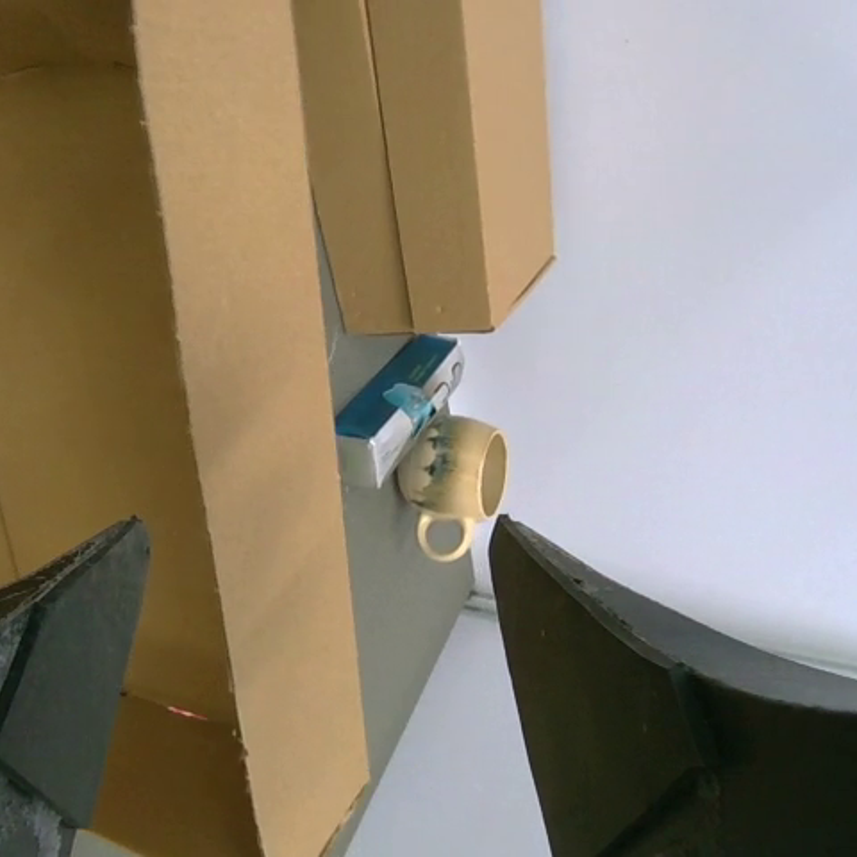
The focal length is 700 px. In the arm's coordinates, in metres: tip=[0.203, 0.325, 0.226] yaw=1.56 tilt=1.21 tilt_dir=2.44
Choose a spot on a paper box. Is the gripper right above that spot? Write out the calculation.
Paper box: at (425, 93)
Where the gripper would land: (200, 515)
Gap right in the image: about 0.299 m
Gap up in the image: about 0.219 m
Image right, in the arm's axes = (cos(yaw), sin(yaw)) = (cos(1.56), sin(1.56)) = (0.011, 1.000)
Image up, in the arm's axes = (-sin(yaw), cos(yaw)) = (-1.000, 0.011)
Move = gap right * image right + gap up * image up = 0.299 * (0.011, 1.000) + 0.219 * (-1.000, 0.011) = (-0.216, 0.301) m
New position = tip + move = (0.203, 0.325) + (-0.216, 0.301) = (-0.013, 0.626) m
Distance to move = sqrt((-0.216)^2 + 0.301^2) = 0.370 m
Lined up (within 0.02 m)? 0.370 >= 0.02, so no
